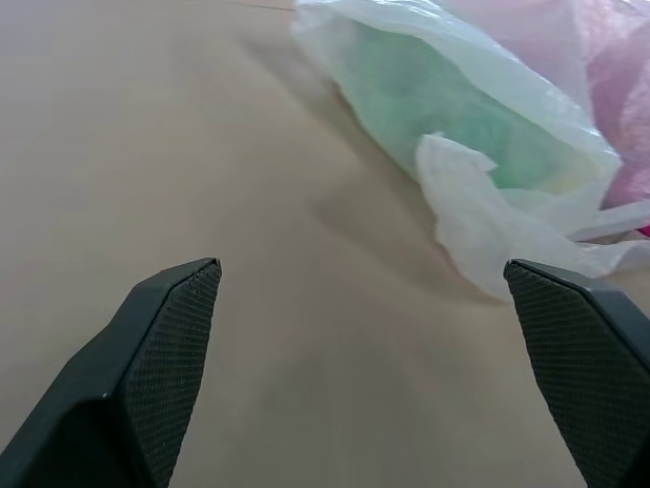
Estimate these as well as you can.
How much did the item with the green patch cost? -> The photo doesn't show a price, so I can't tell what it cost.
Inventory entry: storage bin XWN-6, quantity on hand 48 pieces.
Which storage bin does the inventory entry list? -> The entry lists storage bin XWN-6.
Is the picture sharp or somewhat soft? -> The picture is somewhat soft, with little fine detail on the surface.
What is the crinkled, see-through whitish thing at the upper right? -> It looks like a thin plastic bag with something green showing through it.
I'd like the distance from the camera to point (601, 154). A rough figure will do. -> Maybe 16 centimeters.
